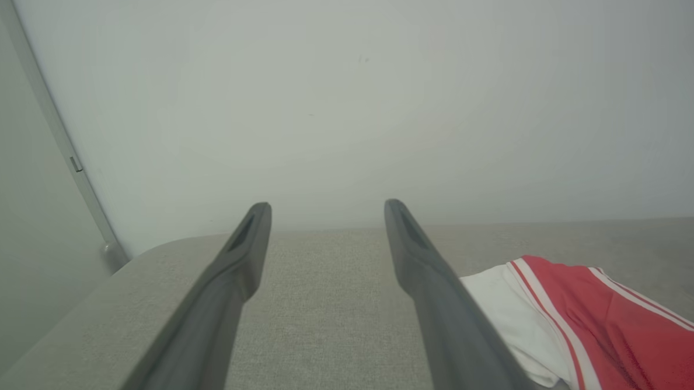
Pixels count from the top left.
Along the camera's viewing axis, point [45, 203] is 54.5 cm out.
Along the camera's viewing axis, point [228, 263] is 7.7 cm out.
Measured from the camera, point [599, 308] is 23.7 cm away.
In the comparison between point [619, 388] and point [216, 203], the closer to the camera is point [619, 388].
The image puts point [615, 305] at a depth of 23.2 cm.
